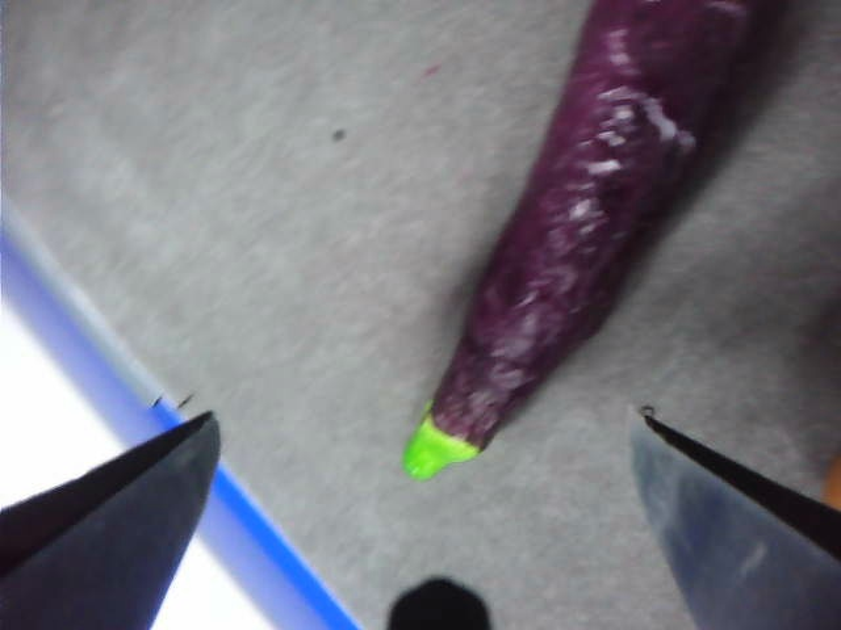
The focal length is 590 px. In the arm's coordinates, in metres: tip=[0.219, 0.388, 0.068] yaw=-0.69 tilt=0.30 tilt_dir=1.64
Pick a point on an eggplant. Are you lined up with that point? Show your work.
Eggplant: pixel (652, 62)
Where the gripper would land: (454, 388)
Error right in the picture ~ 0.043 m
Error up in the picture ~ 0.080 m
Picture right, in the arm's axes = (cos(yaw), sin(yaw)) = (cos(-0.69), sin(-0.69)) = (0.771, -0.637)
Picture up, in the arm's axes = (-sin(yaw), cos(yaw)) = (0.637, 0.771)
Move = error right * picture right + error up * picture up = 0.043 * (0.771, -0.637) + 0.080 * (0.637, 0.771) = (0.084, 0.034) m
Target = tip + move = (0.219, 0.388) + (0.084, 0.034) = (0.303, 0.422) m
Length of the move = sqrt(0.084**2 + 0.034**2) = 0.091 m
Lined up (within 0.02 m)? 0.091 >= 0.02, so no
